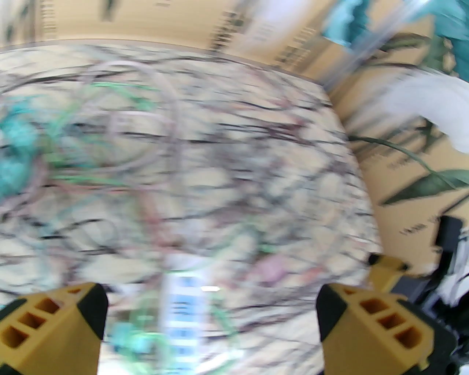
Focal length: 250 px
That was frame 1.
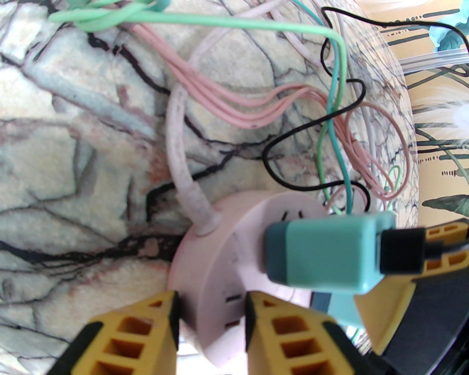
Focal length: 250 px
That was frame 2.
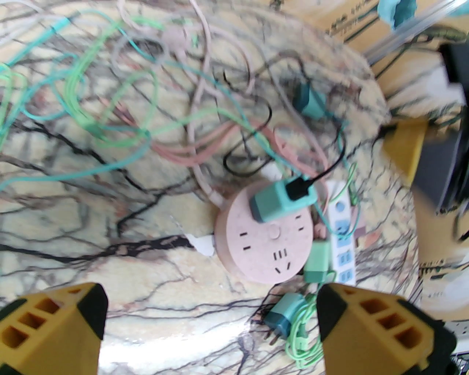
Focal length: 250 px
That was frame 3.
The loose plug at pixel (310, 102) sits 29.7 cm from the gripper's fingertips.
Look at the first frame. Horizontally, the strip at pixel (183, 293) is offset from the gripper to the left.
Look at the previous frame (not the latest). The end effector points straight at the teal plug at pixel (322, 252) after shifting 4.1 cm to the right and 2.8 cm up.
